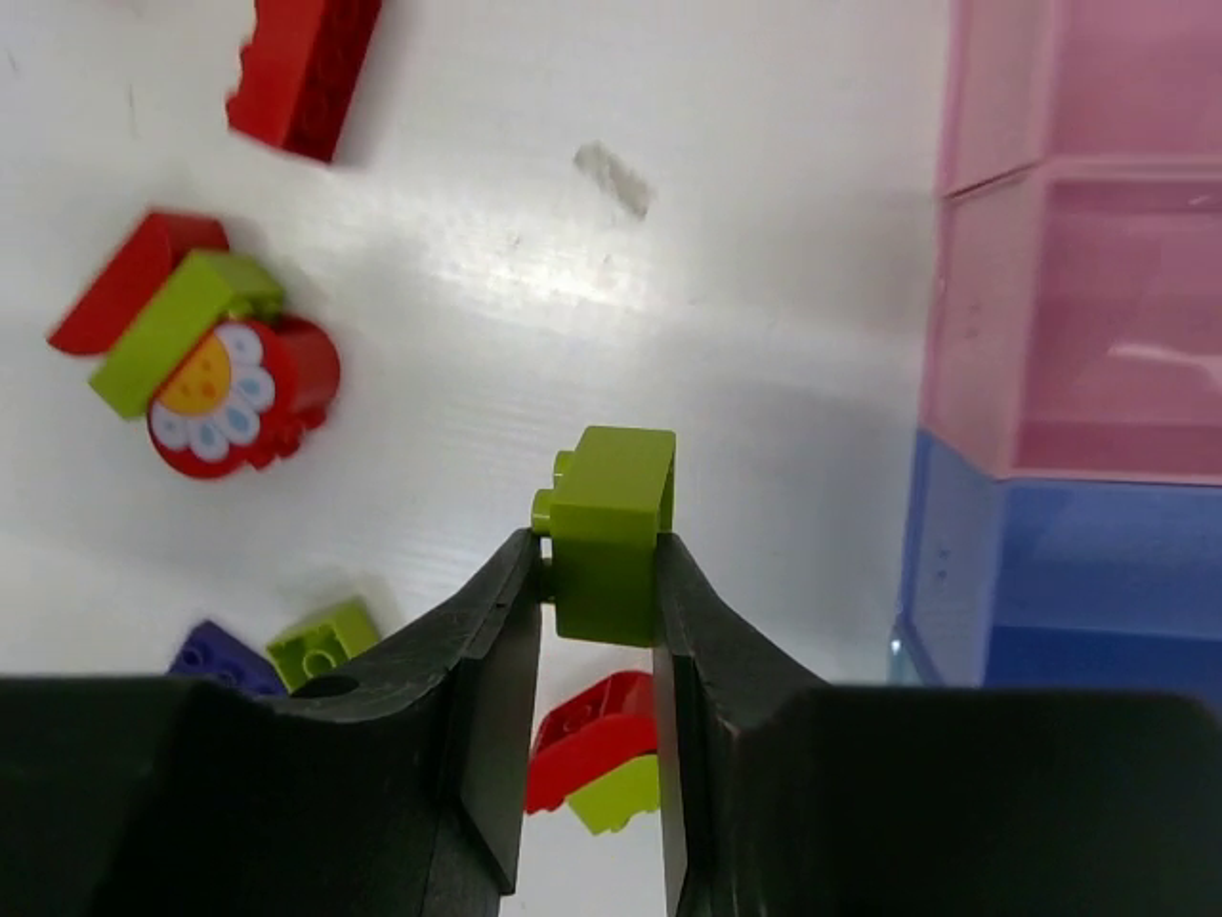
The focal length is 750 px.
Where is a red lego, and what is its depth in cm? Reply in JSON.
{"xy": [302, 56], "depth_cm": 22.3}
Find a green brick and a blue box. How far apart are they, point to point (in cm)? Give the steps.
Green brick: at (214, 285), depth: about 24.1 cm
Blue box: at (1083, 583), depth: about 26.2 cm
Gap in the image plane: about 31.1 cm
Depth gap = 26.2 - 24.1 = 2.1 cm
Straight-line distance = sqrt(gap in the image plane^2 + depth gap^2) = sqrt(31.1^2 + 2.1^2) = 31.2 cm
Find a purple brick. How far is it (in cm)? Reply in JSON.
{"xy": [214, 654], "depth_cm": 29.8}
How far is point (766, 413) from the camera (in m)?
0.262
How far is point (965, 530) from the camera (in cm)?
20.7
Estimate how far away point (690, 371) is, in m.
0.262
